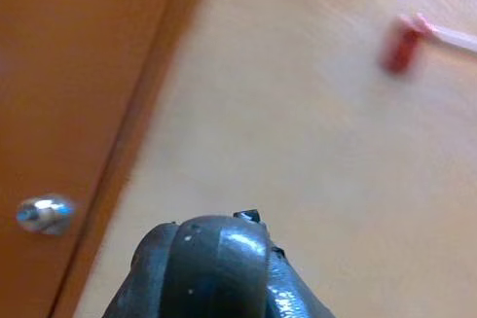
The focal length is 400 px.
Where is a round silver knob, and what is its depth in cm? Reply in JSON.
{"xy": [46, 214], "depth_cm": 54.5}
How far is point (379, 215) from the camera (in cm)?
47.3
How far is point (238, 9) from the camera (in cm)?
50.1
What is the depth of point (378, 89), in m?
0.468
